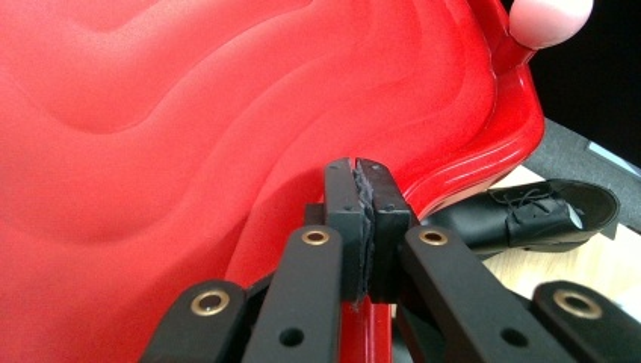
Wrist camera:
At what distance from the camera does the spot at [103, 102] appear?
Maybe 8.3 centimeters.
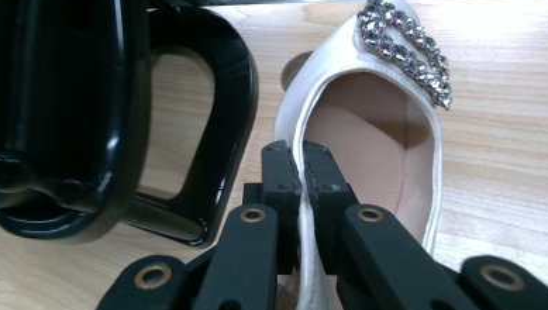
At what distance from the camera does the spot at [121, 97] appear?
Maybe 13.9 centimeters.
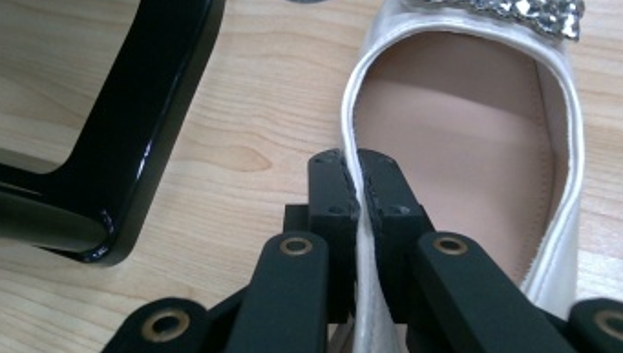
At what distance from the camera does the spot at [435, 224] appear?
Maybe 14.3 centimeters.
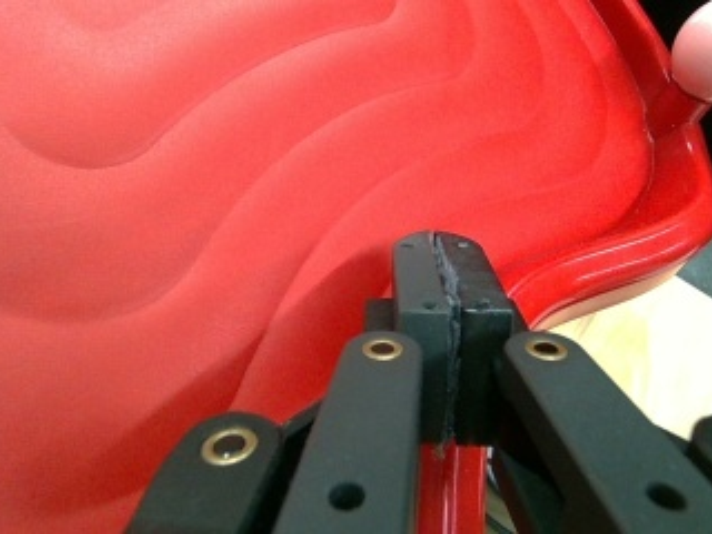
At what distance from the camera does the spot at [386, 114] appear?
Maybe 12.3 centimeters.
